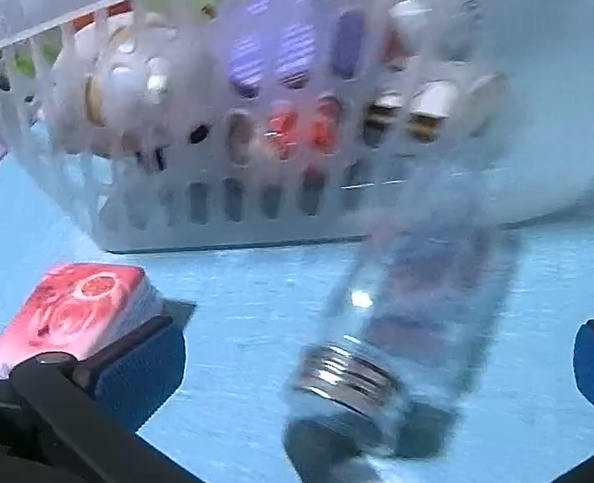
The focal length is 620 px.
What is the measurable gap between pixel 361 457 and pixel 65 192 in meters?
0.170

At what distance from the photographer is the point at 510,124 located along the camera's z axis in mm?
171

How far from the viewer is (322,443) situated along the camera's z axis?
0.556 feet

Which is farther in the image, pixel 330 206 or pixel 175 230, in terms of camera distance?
pixel 175 230

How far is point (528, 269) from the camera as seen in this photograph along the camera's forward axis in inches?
7.27

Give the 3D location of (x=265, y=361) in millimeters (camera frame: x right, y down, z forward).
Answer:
(-11, 39, 200)

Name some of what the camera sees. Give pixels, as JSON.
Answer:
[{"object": "small clear bottle", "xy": [398, 329]}]

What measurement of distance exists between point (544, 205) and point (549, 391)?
6.8cm

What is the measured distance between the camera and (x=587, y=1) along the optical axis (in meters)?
0.146

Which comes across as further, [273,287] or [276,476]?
[273,287]

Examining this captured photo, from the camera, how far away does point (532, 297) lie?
176mm

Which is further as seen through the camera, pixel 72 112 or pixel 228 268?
pixel 228 268

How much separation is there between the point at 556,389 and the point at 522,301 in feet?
0.108

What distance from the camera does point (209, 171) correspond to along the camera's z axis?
8.63 inches

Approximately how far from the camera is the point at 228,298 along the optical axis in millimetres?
228

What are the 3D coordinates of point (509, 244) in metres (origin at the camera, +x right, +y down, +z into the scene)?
(0.069, 0.001, 0.195)

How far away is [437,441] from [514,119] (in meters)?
0.093

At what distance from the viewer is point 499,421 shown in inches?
6.01
